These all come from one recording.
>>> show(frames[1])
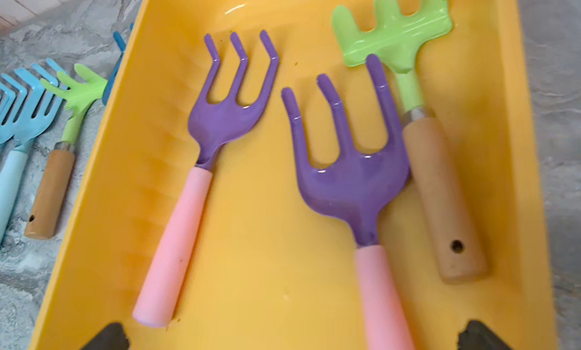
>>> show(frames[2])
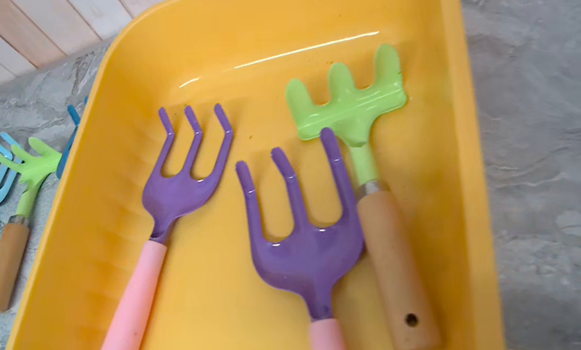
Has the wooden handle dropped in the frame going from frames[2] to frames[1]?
no

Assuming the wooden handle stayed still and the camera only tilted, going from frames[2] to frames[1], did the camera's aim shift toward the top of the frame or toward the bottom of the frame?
toward the bottom of the frame

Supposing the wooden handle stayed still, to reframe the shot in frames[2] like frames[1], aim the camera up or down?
down

